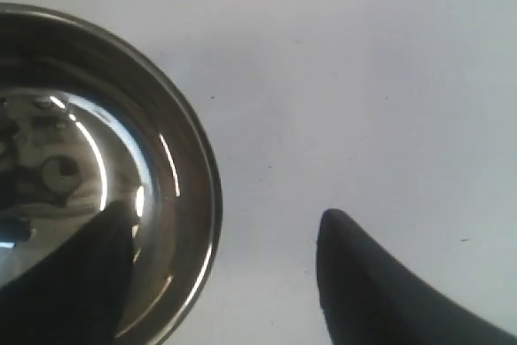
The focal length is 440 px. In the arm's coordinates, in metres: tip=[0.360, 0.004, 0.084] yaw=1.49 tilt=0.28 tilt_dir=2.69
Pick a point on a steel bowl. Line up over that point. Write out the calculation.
Steel bowl: pixel (58, 106)
Spot straight below the gripper: (227, 239)
Gap right in the picture ≈ -0.060 m
Gap up in the picture ≈ 0.042 m
Picture right, in the arm's axes = (cos(yaw), sin(yaw)) = (cos(1.49), sin(1.49)) = (0.081, 0.997)
Picture up, in the arm's axes = (-sin(yaw), cos(yaw)) = (-0.997, 0.081)
Move = gap right * picture right + gap up * picture up = -0.060 * (0.081, 0.997) + 0.042 * (-0.997, 0.081) = (-0.047, -0.056) m
Goal = tip + move = (0.360, 0.004) + (-0.047, -0.056) = (0.313, -0.052) m
Distance to move = sqrt((-0.047)^2 + (-0.056)^2) = 0.073 m
Already lined up (within 0.02 m)? 0.073 >= 0.02, so no
